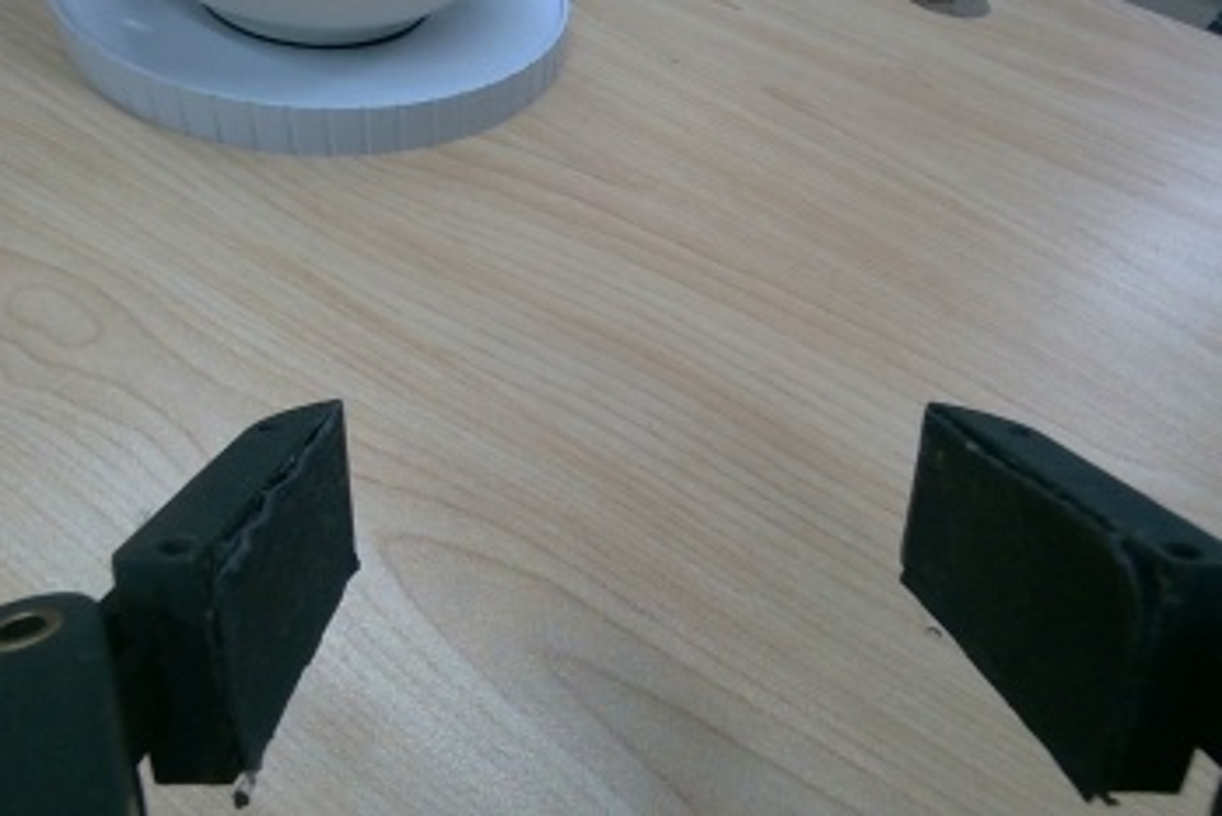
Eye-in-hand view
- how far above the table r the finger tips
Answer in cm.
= 4.6
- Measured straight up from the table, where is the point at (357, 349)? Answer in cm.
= 0.0
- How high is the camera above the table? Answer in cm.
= 13.5
